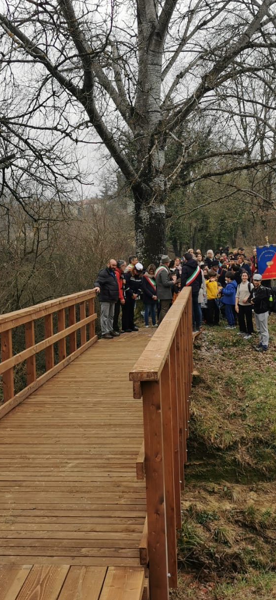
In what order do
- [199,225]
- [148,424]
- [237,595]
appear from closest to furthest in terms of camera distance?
[148,424]
[237,595]
[199,225]

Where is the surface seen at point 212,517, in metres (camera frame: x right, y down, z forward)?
(0.93, 2.70, 7.08)

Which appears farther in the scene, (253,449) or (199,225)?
(199,225)

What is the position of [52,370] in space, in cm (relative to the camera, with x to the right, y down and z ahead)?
(-122, 99, 812)

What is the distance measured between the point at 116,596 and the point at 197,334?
897cm

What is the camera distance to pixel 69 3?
8019 millimetres

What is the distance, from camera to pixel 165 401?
3364 mm

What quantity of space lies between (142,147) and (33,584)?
1059cm

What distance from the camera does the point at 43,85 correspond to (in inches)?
327

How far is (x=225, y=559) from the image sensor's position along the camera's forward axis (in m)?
6.53

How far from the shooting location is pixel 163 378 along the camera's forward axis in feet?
10.8

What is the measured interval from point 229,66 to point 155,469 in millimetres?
10975

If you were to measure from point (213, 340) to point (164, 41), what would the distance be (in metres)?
6.57

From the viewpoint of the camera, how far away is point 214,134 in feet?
49.3

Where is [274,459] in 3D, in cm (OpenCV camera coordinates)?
(204, 238, 847)

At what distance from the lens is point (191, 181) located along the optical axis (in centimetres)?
1319

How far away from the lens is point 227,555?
6.56 m

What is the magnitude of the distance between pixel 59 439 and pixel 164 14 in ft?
30.8

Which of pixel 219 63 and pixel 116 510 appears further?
pixel 219 63

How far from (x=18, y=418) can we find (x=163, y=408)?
3092 mm

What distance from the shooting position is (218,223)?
3903 centimetres

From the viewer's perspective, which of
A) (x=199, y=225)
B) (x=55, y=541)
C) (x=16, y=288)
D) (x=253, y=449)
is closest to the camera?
(x=55, y=541)

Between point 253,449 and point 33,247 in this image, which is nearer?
point 253,449
